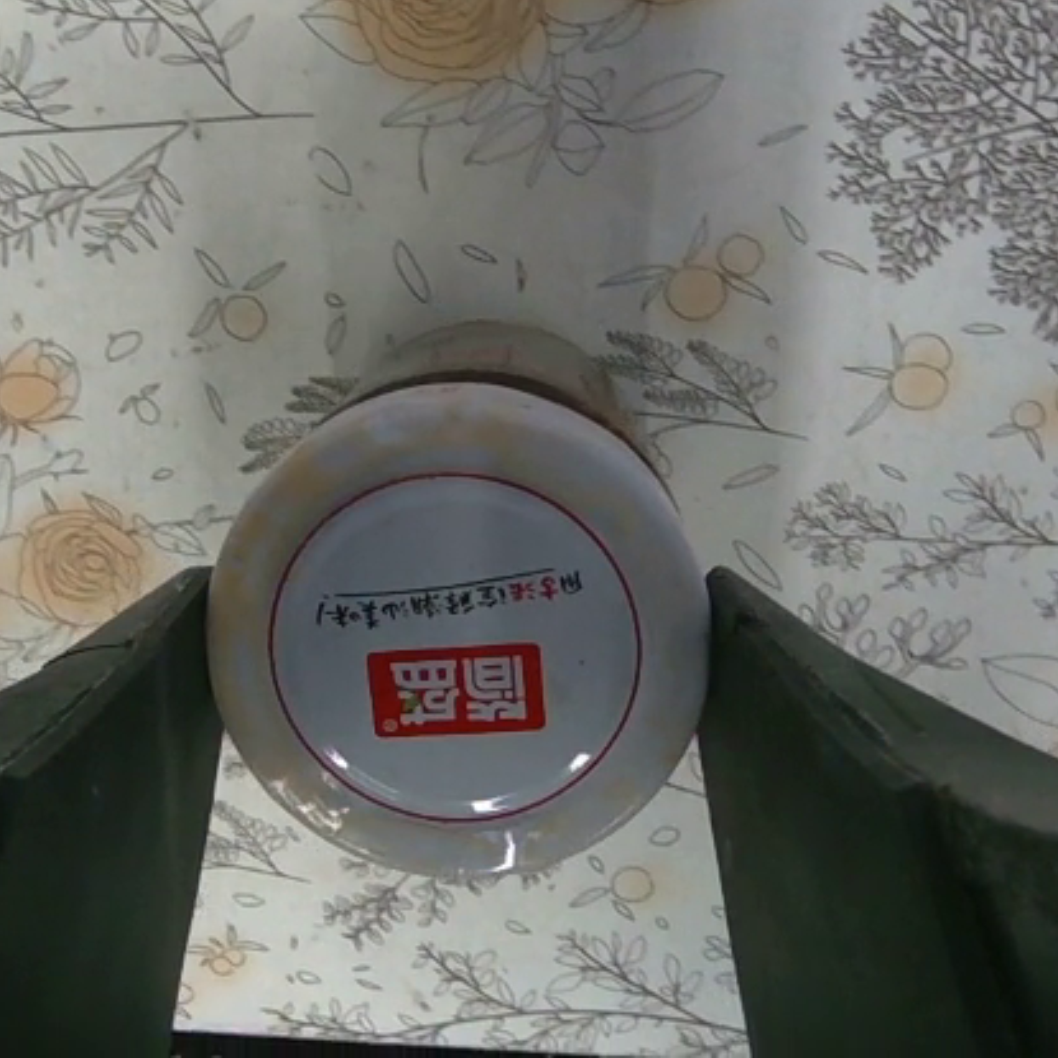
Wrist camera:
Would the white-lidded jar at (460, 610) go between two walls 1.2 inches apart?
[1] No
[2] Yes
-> [1] No
